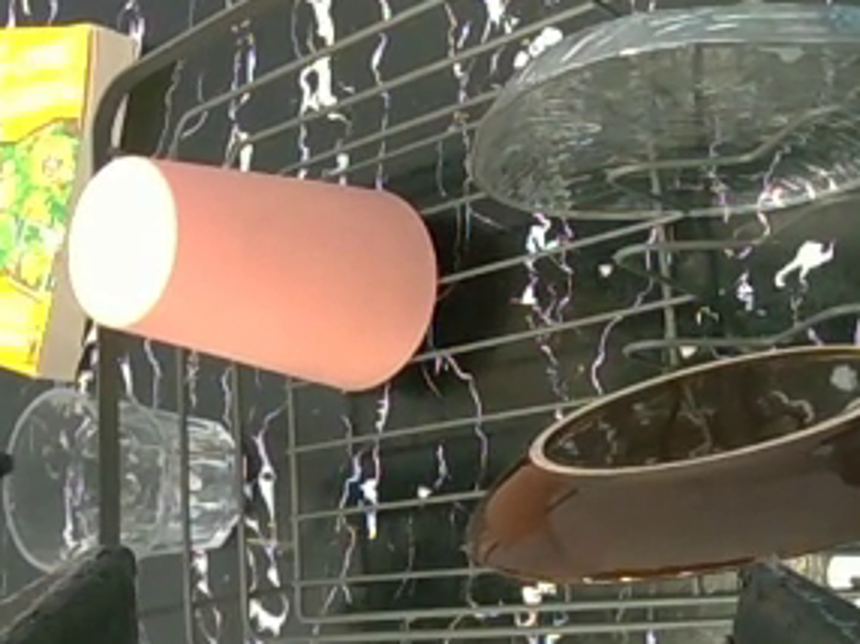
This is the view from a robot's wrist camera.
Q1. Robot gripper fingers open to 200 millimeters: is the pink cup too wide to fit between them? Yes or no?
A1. No

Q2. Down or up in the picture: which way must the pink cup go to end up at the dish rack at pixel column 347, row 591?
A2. Down

